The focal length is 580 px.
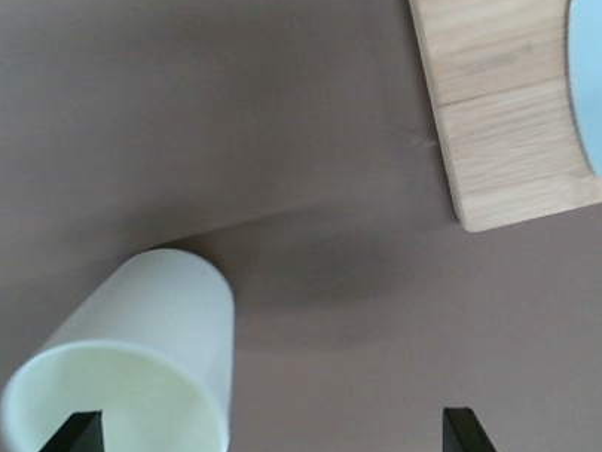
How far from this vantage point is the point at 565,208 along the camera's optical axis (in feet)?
0.74

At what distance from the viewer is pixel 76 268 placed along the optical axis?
260 millimetres

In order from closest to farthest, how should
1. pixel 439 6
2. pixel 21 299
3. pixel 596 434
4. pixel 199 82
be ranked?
pixel 439 6, pixel 199 82, pixel 21 299, pixel 596 434

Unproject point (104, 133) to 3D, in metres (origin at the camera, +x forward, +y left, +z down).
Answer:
(0.232, 0.079, -0.038)

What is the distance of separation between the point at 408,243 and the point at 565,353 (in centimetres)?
9.7

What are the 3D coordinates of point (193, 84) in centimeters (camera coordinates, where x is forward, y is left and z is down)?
(22.2, 4.1, -5.5)

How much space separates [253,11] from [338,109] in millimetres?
49

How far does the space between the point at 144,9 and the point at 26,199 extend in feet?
0.32

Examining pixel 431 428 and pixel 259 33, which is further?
pixel 431 428

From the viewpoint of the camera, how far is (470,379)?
279 mm

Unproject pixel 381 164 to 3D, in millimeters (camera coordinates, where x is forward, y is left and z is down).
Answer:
(233, -33, -25)

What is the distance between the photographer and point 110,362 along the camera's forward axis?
234mm

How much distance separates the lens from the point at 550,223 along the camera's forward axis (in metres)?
0.24

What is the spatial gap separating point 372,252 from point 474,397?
97 mm

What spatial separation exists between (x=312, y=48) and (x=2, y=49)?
0.391 ft

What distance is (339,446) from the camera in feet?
0.98

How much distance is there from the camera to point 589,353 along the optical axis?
0.27 meters

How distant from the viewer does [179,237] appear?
0.25 m

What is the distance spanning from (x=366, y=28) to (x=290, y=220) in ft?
0.28

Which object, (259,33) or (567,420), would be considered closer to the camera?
(259,33)

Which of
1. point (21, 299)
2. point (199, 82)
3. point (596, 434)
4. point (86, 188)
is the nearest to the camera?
point (199, 82)

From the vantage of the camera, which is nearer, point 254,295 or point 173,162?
point 173,162

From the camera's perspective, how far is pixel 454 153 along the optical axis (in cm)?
21.8
